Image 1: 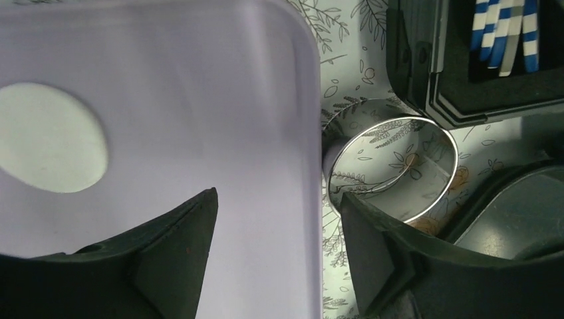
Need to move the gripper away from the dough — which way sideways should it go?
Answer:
right
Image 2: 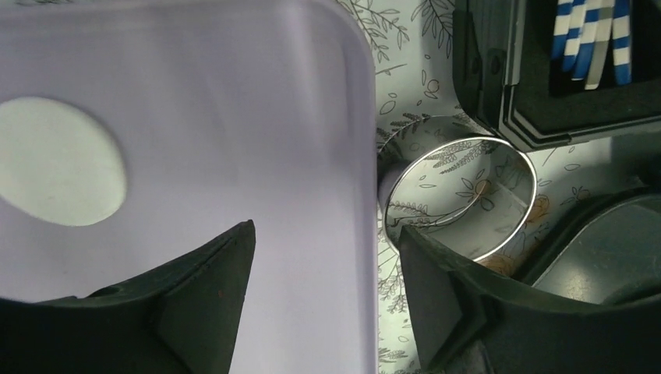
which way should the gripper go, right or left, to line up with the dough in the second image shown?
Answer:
left
